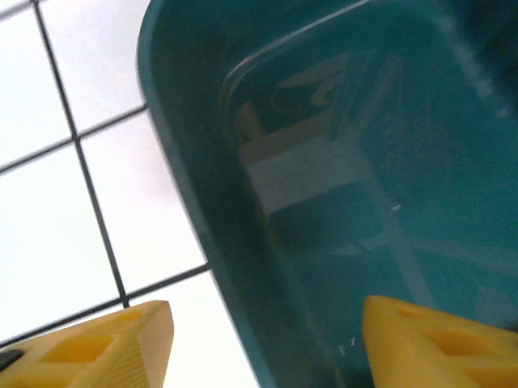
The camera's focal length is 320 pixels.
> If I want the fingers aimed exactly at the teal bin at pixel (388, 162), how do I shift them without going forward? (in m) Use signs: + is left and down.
[-0.065, -0.014]
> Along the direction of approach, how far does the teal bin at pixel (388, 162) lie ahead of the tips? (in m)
0.090
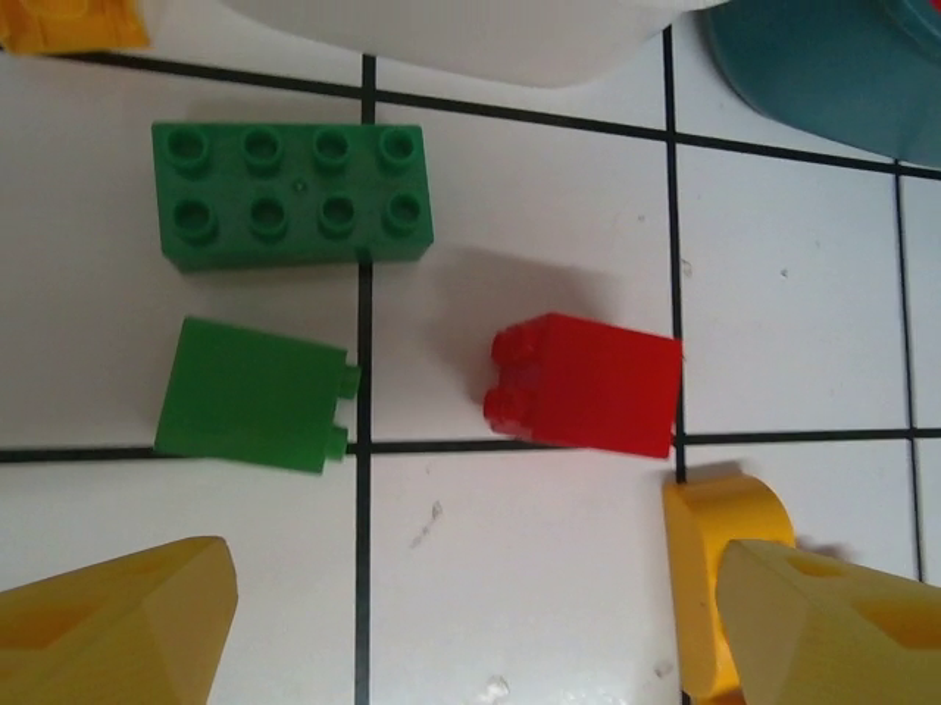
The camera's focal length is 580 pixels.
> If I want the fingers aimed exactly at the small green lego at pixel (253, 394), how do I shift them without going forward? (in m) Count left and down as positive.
[0.052, -0.003]
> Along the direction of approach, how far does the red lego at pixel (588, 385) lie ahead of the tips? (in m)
0.056
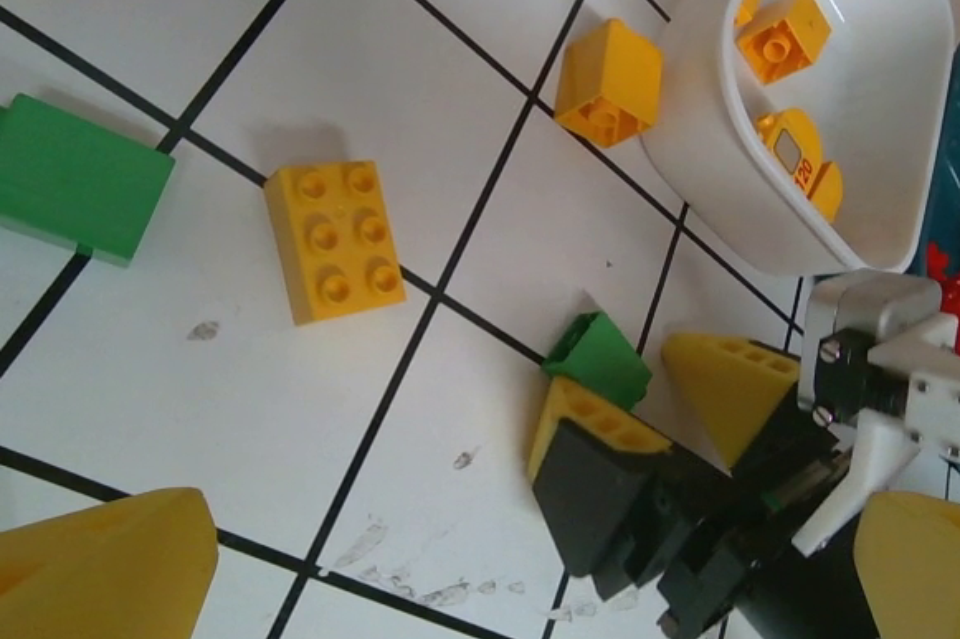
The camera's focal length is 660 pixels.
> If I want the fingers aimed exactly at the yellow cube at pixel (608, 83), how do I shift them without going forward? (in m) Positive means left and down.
[-0.031, -0.028]
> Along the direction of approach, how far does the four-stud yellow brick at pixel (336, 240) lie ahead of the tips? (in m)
0.115
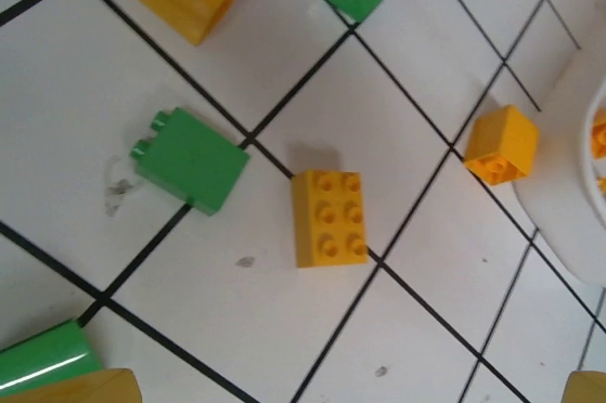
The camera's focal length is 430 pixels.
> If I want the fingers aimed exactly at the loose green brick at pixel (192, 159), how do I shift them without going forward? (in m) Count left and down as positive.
[0.068, -0.019]
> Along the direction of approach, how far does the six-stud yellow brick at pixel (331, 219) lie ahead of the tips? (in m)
0.123
